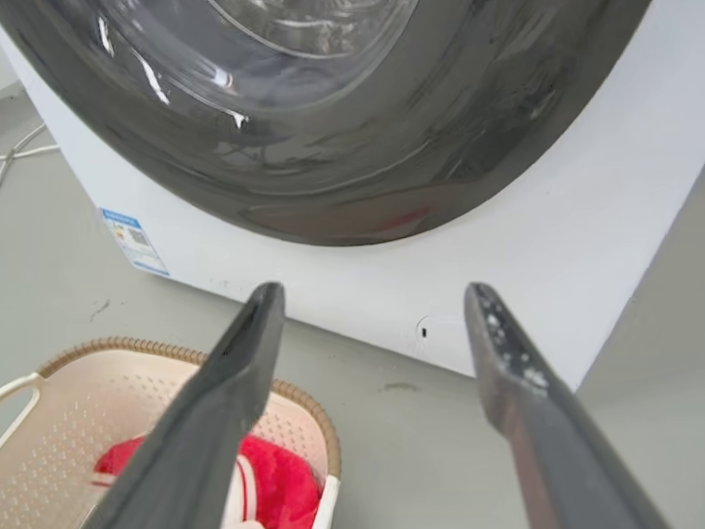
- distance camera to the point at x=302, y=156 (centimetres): 33.6
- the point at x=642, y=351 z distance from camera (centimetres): 55.6
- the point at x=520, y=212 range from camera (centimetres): 33.1
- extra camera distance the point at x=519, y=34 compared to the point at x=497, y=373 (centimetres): 12.7
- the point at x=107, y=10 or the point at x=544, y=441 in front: point at x=544, y=441
